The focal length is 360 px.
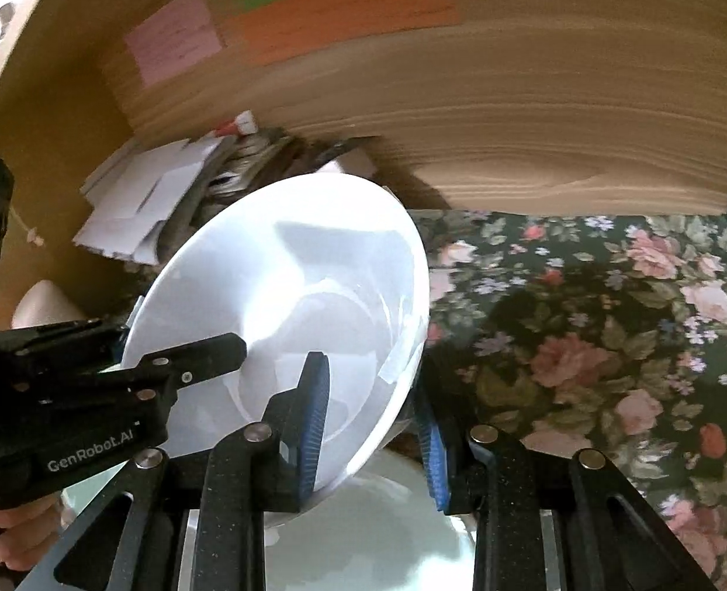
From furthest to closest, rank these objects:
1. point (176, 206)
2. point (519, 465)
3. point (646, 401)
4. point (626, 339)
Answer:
point (176, 206) → point (626, 339) → point (646, 401) → point (519, 465)

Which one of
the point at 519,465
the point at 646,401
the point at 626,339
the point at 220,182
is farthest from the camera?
the point at 220,182

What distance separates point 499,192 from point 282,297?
0.267 metres

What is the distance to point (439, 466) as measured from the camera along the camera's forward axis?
7.6cm

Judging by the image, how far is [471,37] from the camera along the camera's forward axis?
23.3cm

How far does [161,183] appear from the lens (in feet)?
1.022

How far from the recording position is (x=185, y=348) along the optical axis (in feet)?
0.477

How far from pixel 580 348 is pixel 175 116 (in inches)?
20.33

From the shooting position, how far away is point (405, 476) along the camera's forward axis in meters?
0.194

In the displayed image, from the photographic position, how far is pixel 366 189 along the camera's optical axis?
13.3 cm

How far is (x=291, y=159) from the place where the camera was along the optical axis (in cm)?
35.7

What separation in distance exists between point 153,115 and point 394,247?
456 mm

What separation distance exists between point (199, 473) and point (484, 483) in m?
0.065

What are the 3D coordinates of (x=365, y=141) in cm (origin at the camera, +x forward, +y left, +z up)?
(34.6, -0.2, 15.7)

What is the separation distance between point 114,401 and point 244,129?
0.361 metres

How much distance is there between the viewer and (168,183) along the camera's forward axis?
30.2 centimetres

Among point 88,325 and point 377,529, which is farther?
point 377,529

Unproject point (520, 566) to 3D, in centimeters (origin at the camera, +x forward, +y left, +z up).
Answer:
(4.3, -2.6, -4.5)

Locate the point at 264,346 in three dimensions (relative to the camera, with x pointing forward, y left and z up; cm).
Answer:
(17.6, 5.0, -2.6)

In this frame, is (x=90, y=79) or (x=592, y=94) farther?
(x=90, y=79)

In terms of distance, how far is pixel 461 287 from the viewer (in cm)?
30.8

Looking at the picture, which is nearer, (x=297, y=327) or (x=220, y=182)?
(x=297, y=327)

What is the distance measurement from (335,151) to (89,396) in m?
0.284
